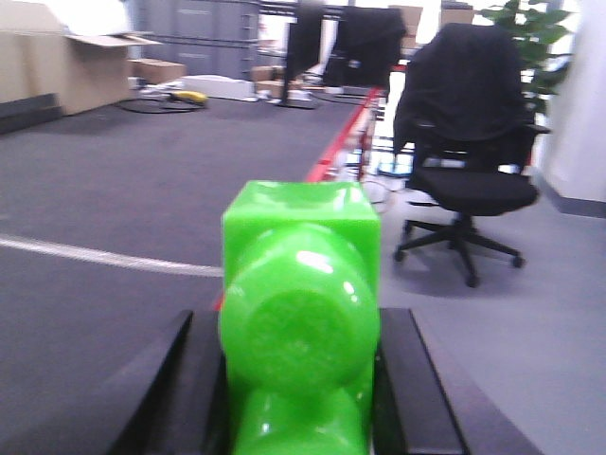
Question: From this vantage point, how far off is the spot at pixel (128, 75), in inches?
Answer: 73.1 in.

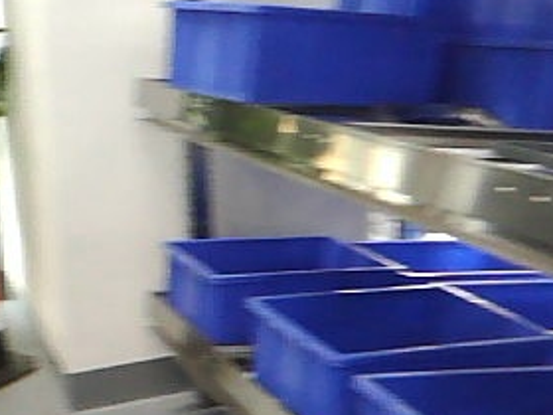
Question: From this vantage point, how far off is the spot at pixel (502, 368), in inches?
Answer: 68.9 in.

